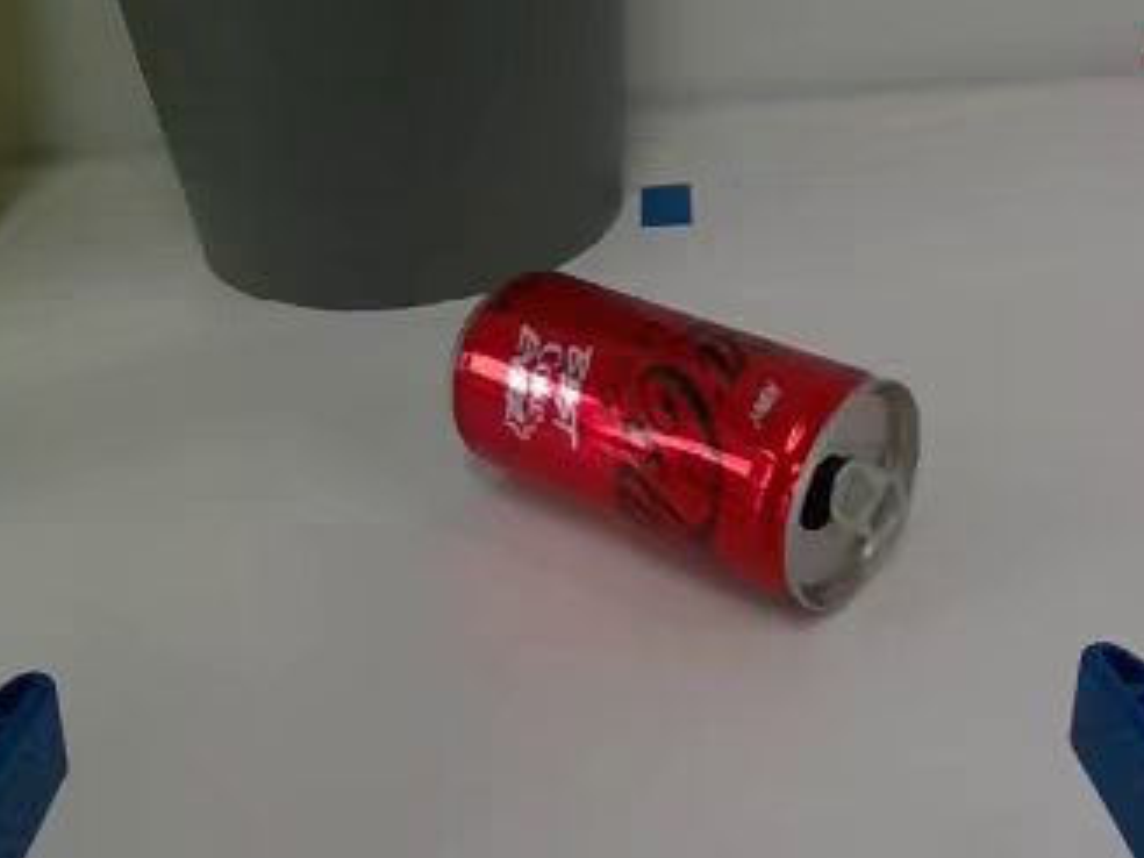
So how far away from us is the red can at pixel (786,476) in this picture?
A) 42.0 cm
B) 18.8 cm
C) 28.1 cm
C)
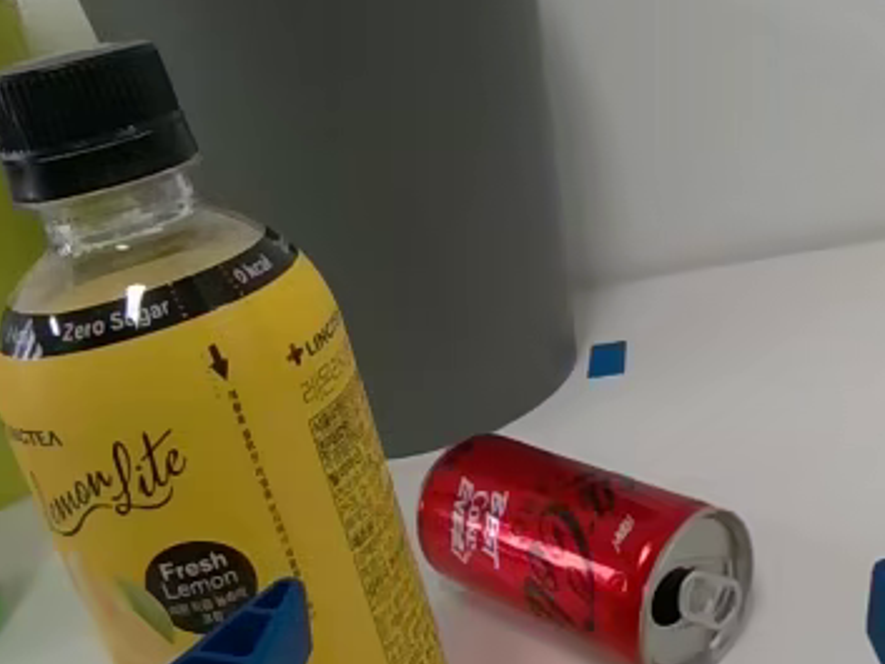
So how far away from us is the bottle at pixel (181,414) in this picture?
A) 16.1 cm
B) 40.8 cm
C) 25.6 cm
A)
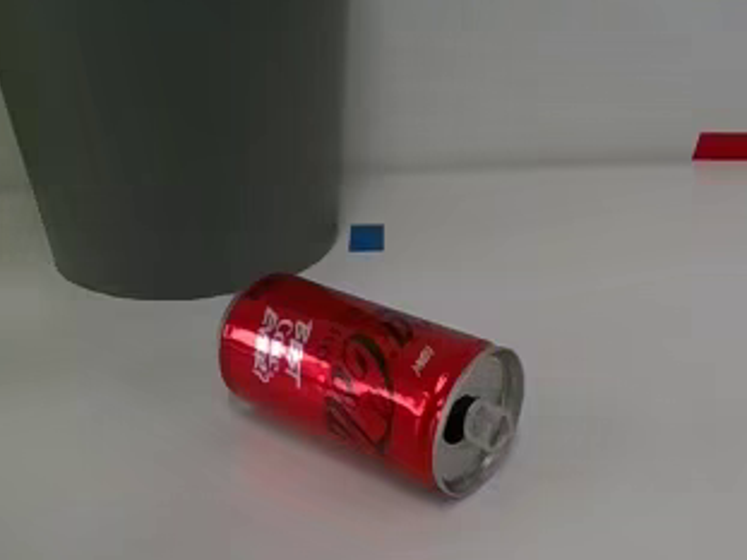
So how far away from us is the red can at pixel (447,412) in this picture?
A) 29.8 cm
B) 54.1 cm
A)
